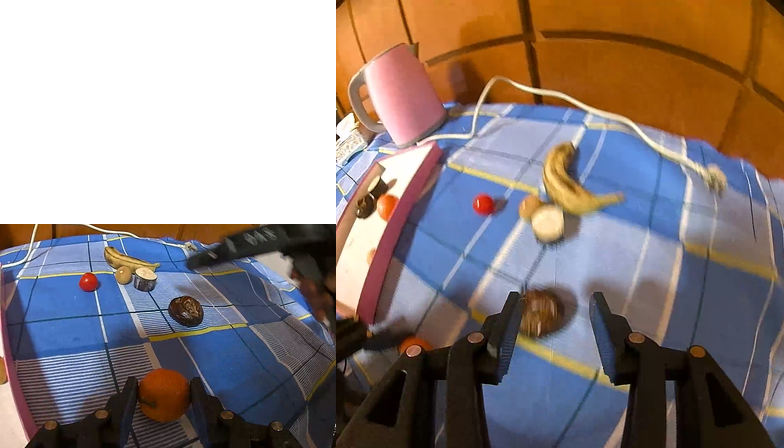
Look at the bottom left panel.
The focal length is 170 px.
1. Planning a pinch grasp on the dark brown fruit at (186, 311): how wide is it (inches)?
1.8 in
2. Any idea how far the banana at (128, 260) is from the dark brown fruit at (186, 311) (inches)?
4.8 in
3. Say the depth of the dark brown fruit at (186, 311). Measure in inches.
8.0 in
